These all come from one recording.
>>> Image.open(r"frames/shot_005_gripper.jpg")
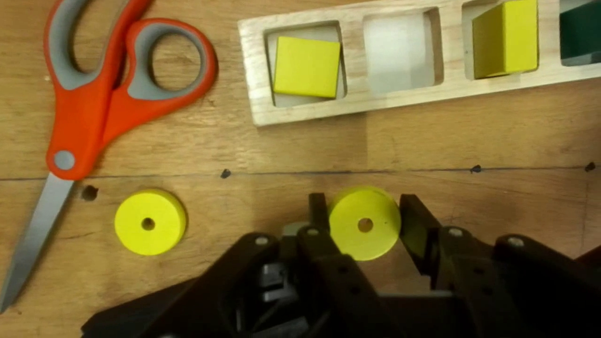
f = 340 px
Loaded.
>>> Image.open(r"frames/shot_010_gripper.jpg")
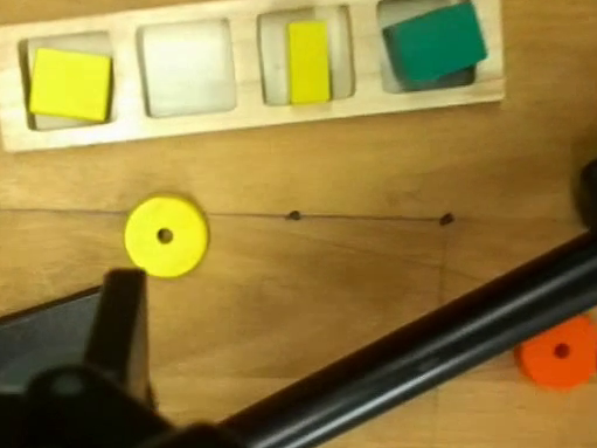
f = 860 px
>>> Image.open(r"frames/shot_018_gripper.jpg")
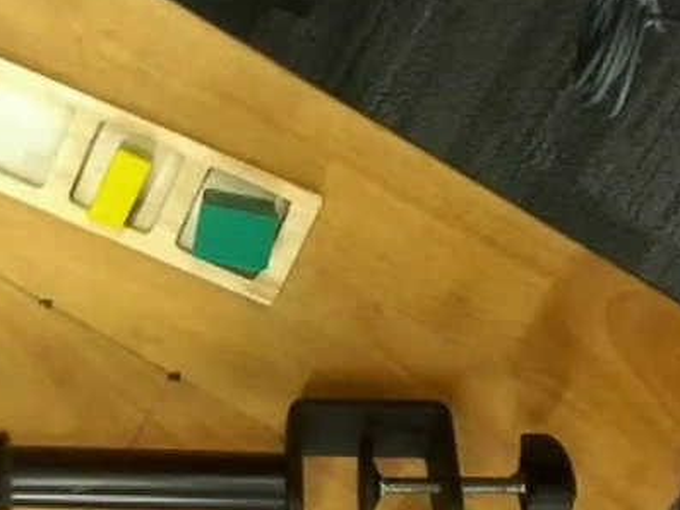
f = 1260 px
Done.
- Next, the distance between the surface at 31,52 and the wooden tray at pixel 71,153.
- It's about 1.8 inches.
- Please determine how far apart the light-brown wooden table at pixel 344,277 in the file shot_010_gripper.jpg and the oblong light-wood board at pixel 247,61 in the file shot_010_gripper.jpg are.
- 4.2 inches
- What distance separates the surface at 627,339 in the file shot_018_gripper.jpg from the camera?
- Estimated at 23.2 inches.
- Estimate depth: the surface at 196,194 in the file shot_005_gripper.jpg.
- Close to 7.7 inches.
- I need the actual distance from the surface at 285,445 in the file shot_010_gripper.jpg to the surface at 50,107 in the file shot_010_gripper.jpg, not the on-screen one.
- roughly 6.7 inches
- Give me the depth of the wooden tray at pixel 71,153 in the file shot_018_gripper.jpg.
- About 20.9 inches.
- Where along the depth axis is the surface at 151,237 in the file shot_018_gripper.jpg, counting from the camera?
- Estimated at 21.3 inches.
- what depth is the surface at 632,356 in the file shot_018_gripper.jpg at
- It's 23.3 inches away.
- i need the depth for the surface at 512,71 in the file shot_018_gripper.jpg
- 57.0 inches or so.
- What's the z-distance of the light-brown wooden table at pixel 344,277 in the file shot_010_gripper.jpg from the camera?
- Around 15.3 inches.
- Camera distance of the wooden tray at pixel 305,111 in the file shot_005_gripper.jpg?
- About 7.0 inches from the camera.
